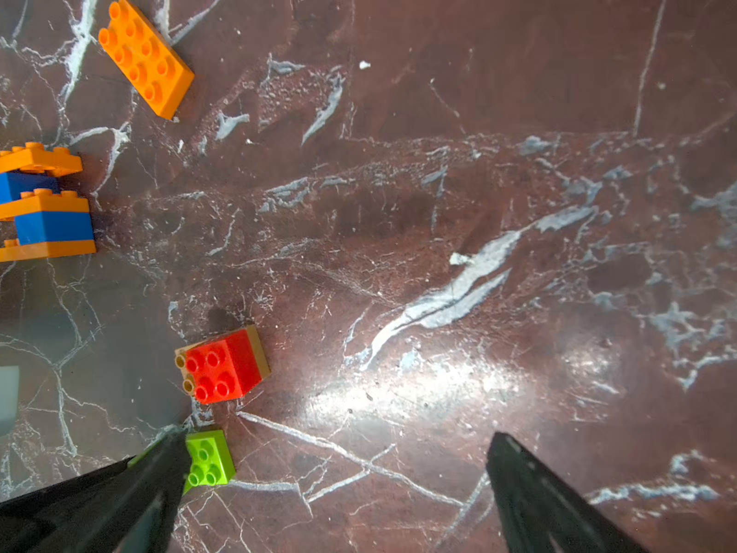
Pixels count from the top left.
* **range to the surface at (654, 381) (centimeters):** 15
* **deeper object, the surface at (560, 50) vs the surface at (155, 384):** surface at (155, 384)
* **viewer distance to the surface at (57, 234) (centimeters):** 19
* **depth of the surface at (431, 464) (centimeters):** 18
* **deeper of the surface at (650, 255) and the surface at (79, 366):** surface at (79, 366)
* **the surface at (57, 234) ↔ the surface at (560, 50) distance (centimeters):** 31
